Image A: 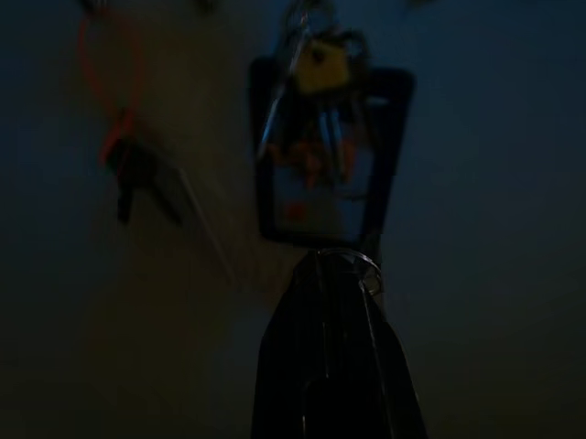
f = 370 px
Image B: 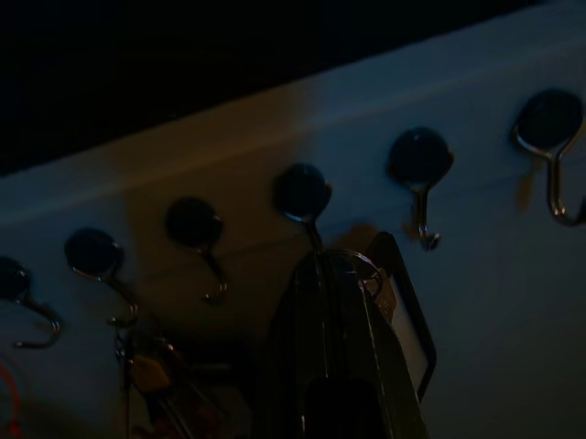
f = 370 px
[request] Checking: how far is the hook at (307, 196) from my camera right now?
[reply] around 11.4 centimeters
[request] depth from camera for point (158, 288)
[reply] around 12.3 centimeters
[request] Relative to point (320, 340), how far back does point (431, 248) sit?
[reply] around 5.1 centimeters
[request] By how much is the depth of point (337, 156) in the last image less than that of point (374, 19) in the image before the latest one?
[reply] 3.1 centimeters
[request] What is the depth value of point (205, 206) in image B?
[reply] around 11.5 centimeters
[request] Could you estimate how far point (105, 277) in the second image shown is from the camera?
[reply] around 12.6 centimeters
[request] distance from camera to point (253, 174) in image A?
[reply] around 18.9 centimeters
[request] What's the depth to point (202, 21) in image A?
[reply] around 15.3 centimeters
